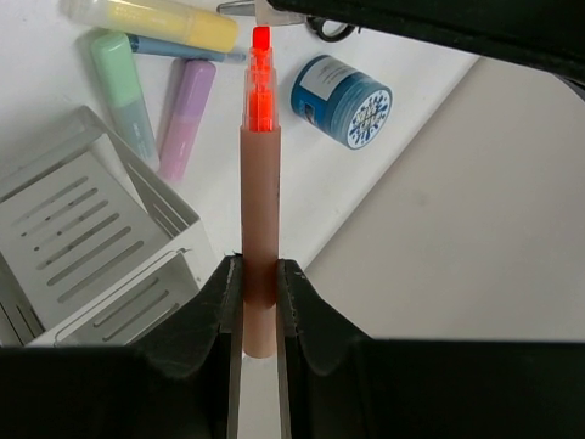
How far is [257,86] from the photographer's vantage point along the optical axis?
0.389ft

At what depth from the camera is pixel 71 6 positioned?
0.831ft

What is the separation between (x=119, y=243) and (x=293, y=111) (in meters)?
0.266

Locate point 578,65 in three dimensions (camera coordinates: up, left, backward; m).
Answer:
(0.030, -0.056, -0.096)

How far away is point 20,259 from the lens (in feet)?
0.802

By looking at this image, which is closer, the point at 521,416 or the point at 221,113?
the point at 521,416

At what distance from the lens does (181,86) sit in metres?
0.334

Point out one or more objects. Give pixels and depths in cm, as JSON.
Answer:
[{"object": "white organizer", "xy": [69, 231], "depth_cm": 25.3}, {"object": "salmon-pink marker", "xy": [260, 215], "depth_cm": 13.3}, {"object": "blue patterned tin", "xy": [341, 102], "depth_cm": 41.4}]

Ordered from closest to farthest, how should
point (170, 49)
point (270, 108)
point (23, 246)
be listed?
point (270, 108) → point (23, 246) → point (170, 49)

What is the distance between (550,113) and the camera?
661mm

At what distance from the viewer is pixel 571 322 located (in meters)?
0.586

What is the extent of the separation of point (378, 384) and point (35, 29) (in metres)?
0.286

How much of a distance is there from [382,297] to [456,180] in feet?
0.631

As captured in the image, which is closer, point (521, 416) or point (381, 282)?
point (521, 416)

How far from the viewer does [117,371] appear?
0.037 m

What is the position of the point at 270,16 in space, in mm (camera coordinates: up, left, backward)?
(48, 5, -111)

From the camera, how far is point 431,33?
0.328ft

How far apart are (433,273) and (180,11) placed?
490mm
